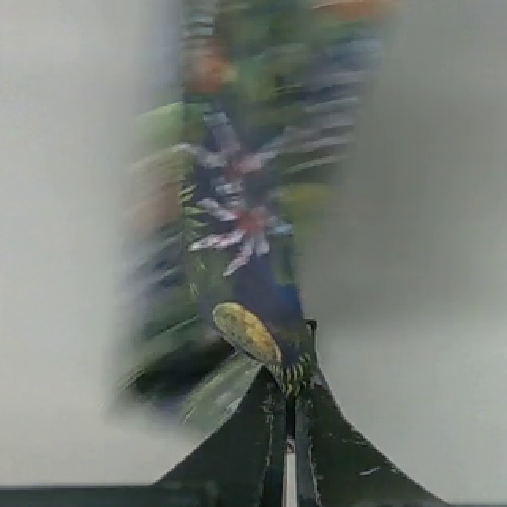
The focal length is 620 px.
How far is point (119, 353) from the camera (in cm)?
19.3
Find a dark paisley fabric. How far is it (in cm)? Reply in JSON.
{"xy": [289, 0], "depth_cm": 12.2}
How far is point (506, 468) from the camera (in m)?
0.170
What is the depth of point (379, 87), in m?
0.129
